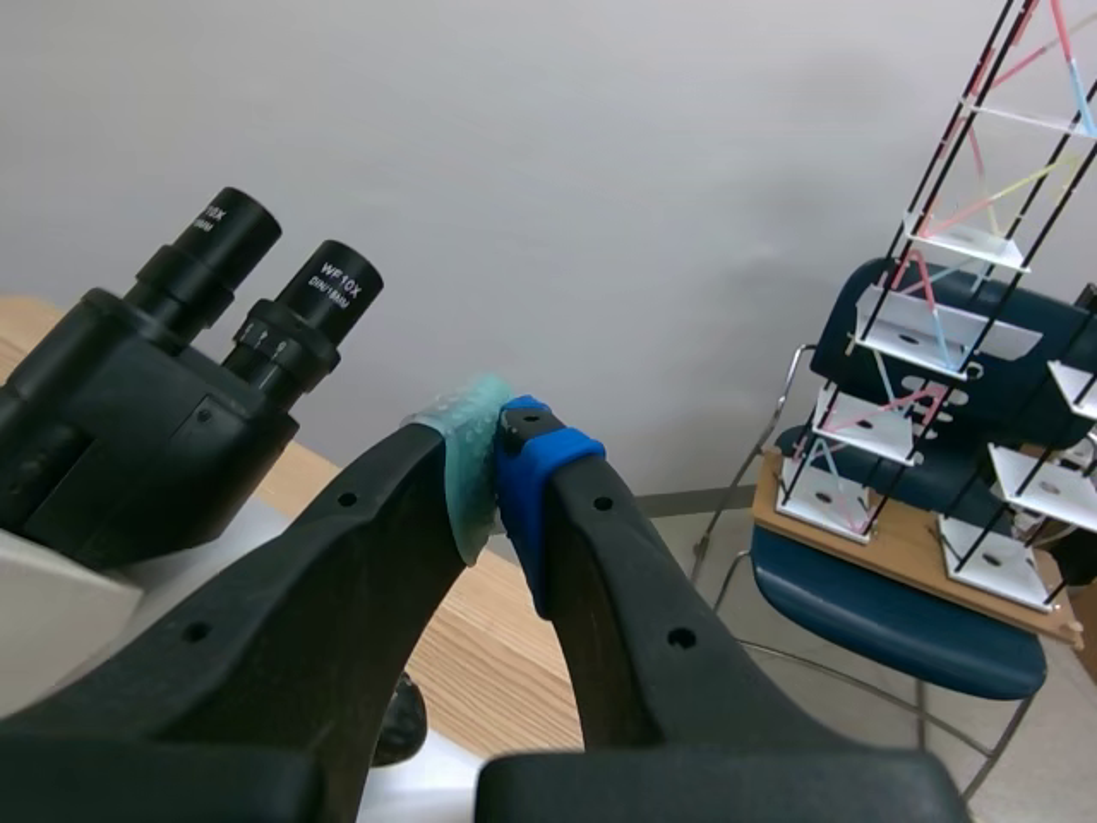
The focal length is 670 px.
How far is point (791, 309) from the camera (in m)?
1.41
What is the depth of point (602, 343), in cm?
132.4
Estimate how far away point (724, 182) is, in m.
1.18
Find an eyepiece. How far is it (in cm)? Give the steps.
Location: (314, 312)
Edge pixels: (259, 387), (353, 250)
Span in pixels = sqrt((353 - 259)**2 + (387 - 250)**2) = 166 px
Physical span ~ 6.2 cm
Distance = focal length * physical span / span in pixels = 670 * 6.2 / 166 = 25.0 cm
